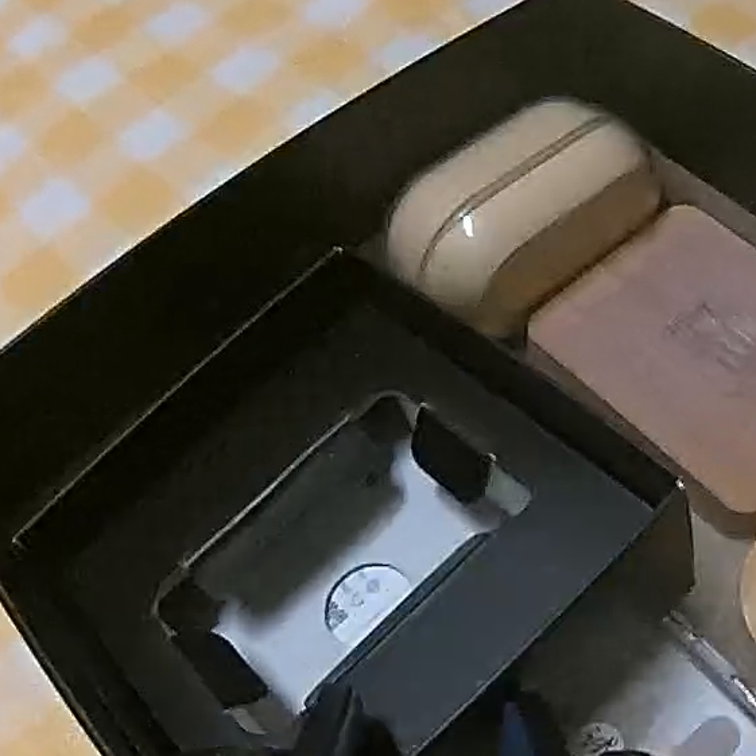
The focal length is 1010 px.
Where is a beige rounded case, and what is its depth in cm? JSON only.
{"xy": [522, 209], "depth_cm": 22.8}
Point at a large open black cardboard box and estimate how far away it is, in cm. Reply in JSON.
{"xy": [297, 177], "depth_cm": 21.5}
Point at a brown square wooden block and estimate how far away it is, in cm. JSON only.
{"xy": [704, 357], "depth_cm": 23.2}
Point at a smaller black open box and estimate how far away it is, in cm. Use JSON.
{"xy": [538, 573], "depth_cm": 17.0}
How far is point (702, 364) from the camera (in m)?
0.23
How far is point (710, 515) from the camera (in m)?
0.23
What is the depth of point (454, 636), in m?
0.17
